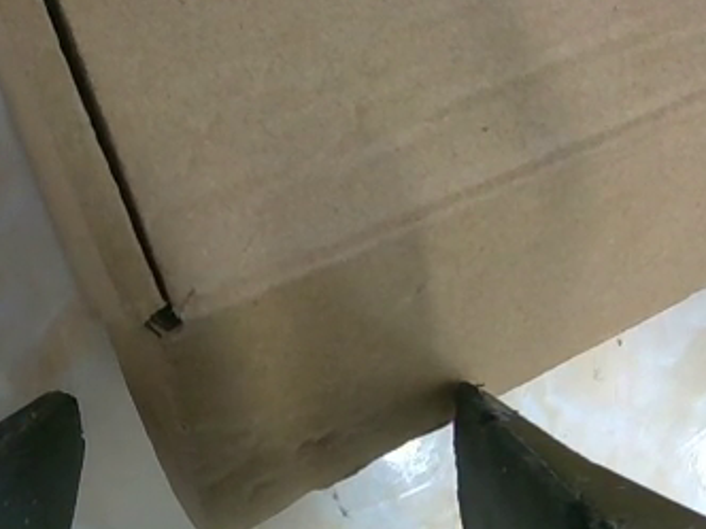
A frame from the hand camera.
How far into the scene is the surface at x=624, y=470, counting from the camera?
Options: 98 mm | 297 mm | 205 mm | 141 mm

205 mm

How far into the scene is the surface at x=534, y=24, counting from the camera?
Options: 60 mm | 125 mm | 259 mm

125 mm

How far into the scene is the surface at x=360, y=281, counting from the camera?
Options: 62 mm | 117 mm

117 mm

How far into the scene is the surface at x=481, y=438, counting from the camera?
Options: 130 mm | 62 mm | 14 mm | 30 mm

130 mm

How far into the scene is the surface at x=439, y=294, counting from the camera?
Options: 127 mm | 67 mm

127 mm

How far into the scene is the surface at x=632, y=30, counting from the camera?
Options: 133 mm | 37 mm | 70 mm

133 mm

